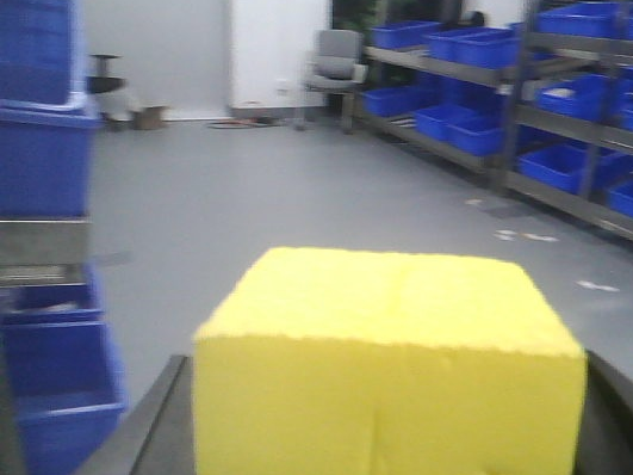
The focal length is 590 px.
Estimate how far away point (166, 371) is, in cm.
11.1
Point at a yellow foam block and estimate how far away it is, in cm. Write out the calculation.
Position in the image: (395, 324)
Endpoints: (192, 392), (584, 392)
Apparent size = 584 - 192 = 392 px
Physical size ~ 5.1 cm
Depth = focal length * physical size / apparent size = 590 * 5.1 / 392 = 7.7 cm
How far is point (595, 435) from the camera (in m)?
0.091
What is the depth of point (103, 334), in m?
1.479
